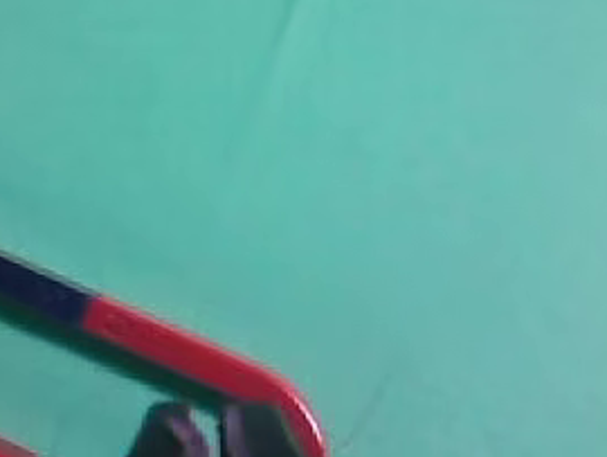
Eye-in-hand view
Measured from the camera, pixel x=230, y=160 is 34.4cm away.
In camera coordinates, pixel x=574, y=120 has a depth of 34.0cm.
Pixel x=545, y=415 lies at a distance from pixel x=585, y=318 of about 3.1cm.
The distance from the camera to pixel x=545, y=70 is 34.0cm.
